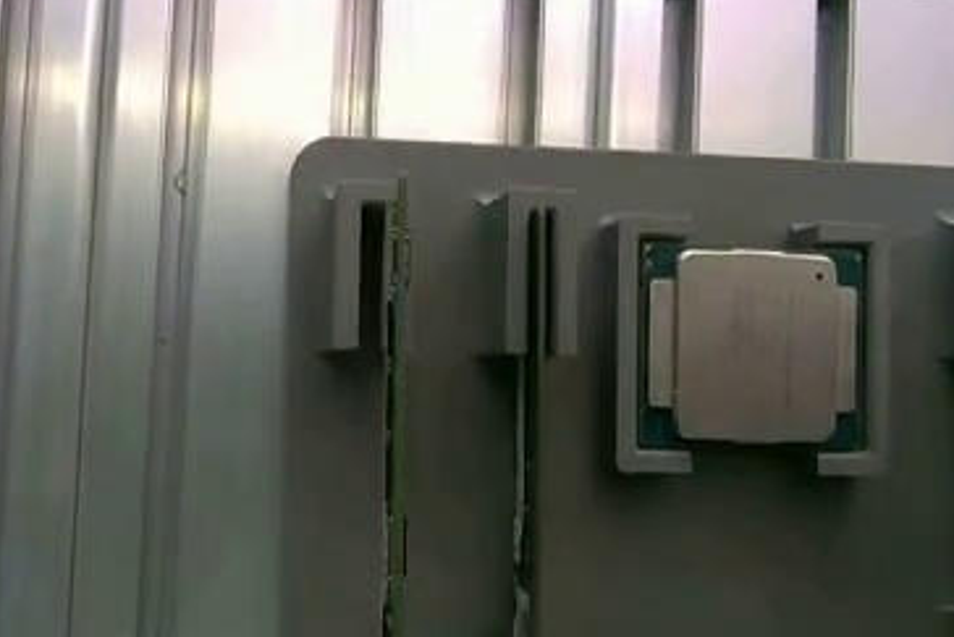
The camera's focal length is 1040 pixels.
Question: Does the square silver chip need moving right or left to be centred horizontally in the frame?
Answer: left

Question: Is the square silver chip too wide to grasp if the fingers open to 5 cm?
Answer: no

